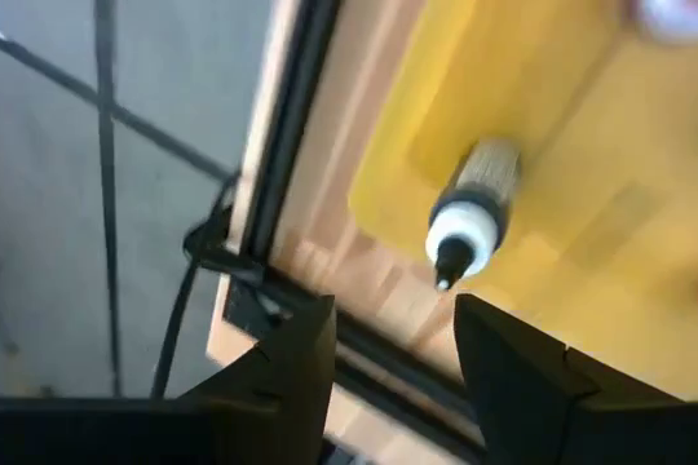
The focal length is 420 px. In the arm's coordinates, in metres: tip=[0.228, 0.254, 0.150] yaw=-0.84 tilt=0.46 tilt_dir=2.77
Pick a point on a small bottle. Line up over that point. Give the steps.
Small bottle: at (469, 231)
Where the gripper would land: (472, 172)
Gap right in the picture ≈ 0.006 m
Gap up in the picture ≈ -0.012 m
Picture right, in the arm's axes = (cos(yaw), sin(yaw)) = (cos(-0.84), sin(-0.84)) = (0.667, -0.745)
Picture up, in the arm's axes = (-sin(yaw), cos(yaw)) = (0.745, 0.667)
Move = gap right × picture right + gap up × picture up = 0.006 × (0.667, -0.745) + (-0.012) × (0.745, 0.667) = (-0.005, -0.012) m
Goal = tip + move = (0.228, 0.254) + (-0.005, -0.012) = (0.223, 0.242) m
Length of the move = √((-0.005)² + (-0.012)²) = 0.013 m
Lined up already (within 0.02 m)? 0.013 < 0.02, so yes
